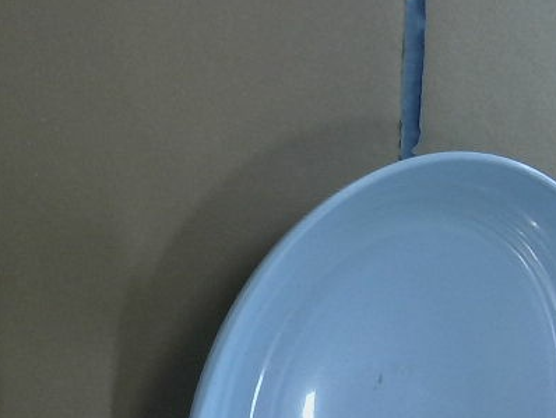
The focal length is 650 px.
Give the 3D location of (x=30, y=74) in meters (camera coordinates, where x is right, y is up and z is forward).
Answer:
(-0.070, 0.038, 0.181)

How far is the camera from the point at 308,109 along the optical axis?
0.730ft

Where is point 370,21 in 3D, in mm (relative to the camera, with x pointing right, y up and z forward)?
(33, 67, 233)

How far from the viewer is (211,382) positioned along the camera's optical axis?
0.18 meters

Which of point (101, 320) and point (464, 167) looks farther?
point (464, 167)

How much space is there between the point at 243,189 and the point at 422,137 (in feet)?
0.25

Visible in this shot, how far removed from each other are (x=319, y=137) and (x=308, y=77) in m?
0.02

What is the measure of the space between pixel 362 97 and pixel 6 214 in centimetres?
12.6

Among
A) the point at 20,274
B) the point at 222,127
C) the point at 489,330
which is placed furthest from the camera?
the point at 489,330

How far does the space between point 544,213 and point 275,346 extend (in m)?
0.12

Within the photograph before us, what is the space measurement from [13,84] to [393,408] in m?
0.17

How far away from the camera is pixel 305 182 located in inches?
8.80

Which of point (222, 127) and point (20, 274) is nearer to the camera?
point (20, 274)

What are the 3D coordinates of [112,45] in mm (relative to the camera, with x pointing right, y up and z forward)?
(-49, 49, 191)

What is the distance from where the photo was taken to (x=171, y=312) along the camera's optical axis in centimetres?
20.3

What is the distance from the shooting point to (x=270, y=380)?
211mm

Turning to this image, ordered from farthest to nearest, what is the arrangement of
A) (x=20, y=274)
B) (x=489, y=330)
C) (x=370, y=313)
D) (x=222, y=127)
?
(x=489, y=330)
(x=370, y=313)
(x=222, y=127)
(x=20, y=274)

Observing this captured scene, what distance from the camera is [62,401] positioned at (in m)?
0.19

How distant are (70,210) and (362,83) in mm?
111

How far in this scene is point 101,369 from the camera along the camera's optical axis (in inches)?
7.65

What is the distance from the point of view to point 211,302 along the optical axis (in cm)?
20.9

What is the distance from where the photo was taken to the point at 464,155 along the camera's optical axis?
0.724 ft

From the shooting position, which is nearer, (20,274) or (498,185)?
(20,274)
